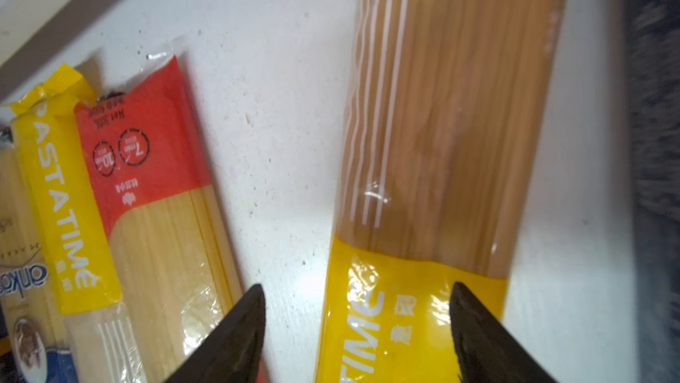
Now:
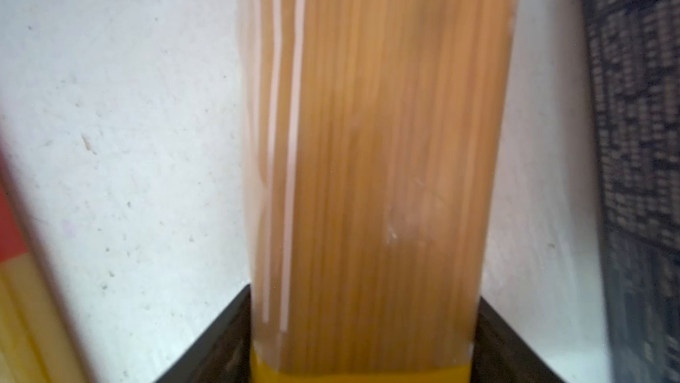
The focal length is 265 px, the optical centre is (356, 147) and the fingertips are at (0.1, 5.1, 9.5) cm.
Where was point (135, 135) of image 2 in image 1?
[277, 115]
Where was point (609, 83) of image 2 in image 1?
[639, 90]
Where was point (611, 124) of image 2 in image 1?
[640, 123]
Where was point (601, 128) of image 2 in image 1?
[634, 126]
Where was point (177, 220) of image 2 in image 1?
[299, 173]
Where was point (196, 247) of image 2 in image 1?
[309, 192]
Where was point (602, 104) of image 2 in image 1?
[635, 107]
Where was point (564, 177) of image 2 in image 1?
[601, 166]
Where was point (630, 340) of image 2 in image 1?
[649, 304]
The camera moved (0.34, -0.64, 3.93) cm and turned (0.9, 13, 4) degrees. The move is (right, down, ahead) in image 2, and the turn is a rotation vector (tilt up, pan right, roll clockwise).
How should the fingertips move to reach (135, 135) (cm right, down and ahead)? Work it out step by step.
Match in image 1: (277, 115)
Lens distortion: small
Corrected for the turn = (277, 115) rotated by (-0.9, -13, -4) degrees = (204, 125)
Parallax in x = 204 - 135 = 69 px
Pixels from centre = 204 - 356 = -152 px
Depth = (focal length * move right - pixels from centre * move ahead) / parallax = (265 * 0.34 - (-152) * 3.93) / 69 = (90.1 - (-597.36)) / 69 = 687.46 / 69 = 10.0 cm
Right of the camera = (x - centre x) * depth / focal length = (135 - 356) * 10.0 / 265 = -8.3 cm
Down from the camera = (y - centre y) * depth / focal length = (135 - 147) * 10.0 / 265 = -0.5 cm
Offset = (right, down, depth) - fingertips = (-8.3, -0.5, 10.0) - (0.1, 5.1, 9.5) = (-8.4, -5.6, 0.5) cm
Between the fingers? no
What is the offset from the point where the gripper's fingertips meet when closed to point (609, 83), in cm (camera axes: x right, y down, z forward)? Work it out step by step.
Match in image 1: (639, 90)
Lens distortion: small
Corrected for the turn = (639, 90) rotated by (-0.9, -13, -4) degrees = (530, 90)
Parallax in x = 530 - 609 = -79 px
Pixels from centre = 530 - 356 = 174 px
Depth = (focal length * move right - pixels from centre * move ahead) / parallax = (265 * 0.34 - 174 * 3.93) / (-79) = (90.1 - 683.82) / (-79) = -593.72 / (-79) = 7.5 cm
Right of the camera = (x - centre x) * depth / focal length = (609 - 356) * 7.5 / 265 = 7.2 cm
Down from the camera = (y - centre y) * depth / focal length = (83 - 147) * 7.5 / 265 = -1.8 cm
Offset = (right, down, depth) - fingertips = (7.2, -1.8, 7.5) - (0.1, 5.1, 9.5) = (7.1, -6.9, -2.0) cm
Between the fingers? no
